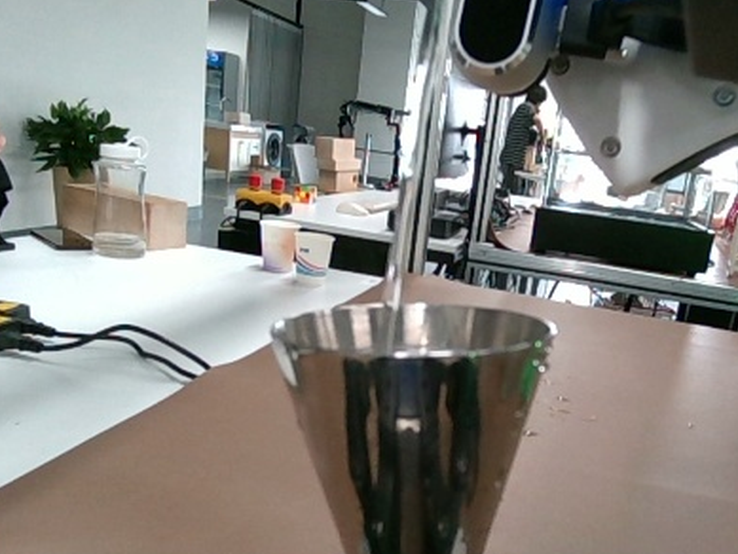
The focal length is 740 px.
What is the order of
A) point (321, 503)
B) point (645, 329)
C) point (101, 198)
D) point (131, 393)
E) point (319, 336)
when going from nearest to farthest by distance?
point (319, 336) < point (321, 503) < point (131, 393) < point (645, 329) < point (101, 198)

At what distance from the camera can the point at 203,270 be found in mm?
1358

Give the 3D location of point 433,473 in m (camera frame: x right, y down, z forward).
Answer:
(0.010, 0.030, 0.108)

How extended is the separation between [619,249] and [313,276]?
3.116 ft

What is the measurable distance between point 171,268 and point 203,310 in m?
0.278

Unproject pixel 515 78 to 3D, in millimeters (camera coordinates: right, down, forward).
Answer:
(44, -59, 223)

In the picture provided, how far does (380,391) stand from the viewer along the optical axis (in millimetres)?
106

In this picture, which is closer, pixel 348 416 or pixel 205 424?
pixel 348 416

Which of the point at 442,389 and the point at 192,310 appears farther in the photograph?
the point at 192,310

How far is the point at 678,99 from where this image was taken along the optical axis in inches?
8.82

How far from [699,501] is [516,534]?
18.9 cm

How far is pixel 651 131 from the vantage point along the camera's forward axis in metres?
0.233

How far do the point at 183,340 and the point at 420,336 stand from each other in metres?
0.837

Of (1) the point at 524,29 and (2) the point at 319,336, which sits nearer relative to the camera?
(2) the point at 319,336

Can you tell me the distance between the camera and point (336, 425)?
4.35 inches

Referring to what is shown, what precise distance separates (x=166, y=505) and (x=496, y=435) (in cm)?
46.6

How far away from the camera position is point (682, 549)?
512mm

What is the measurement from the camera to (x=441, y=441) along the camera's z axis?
0.350 feet

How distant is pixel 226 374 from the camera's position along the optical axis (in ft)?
2.625

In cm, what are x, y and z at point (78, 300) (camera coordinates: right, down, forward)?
(-39.5, 3.6, 107.0)

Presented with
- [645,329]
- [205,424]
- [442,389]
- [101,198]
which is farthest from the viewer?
[101,198]

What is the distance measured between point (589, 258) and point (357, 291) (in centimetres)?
90.1

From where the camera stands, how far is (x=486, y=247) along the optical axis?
199.4 cm
